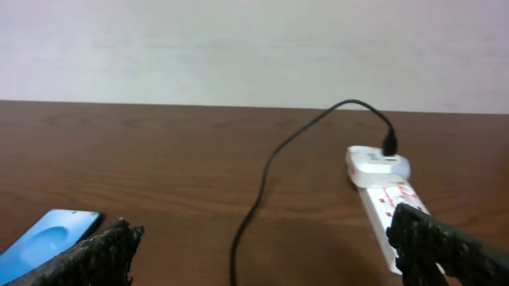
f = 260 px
Input: L/R offset to the phone from the tips? Roughly is fine. Write numbers in words.
Output: left two hundred twenty-five millimetres
Input: Depth to the phone, please. Roughly is fine. Write numbers in words.
Output: three hundred six millimetres
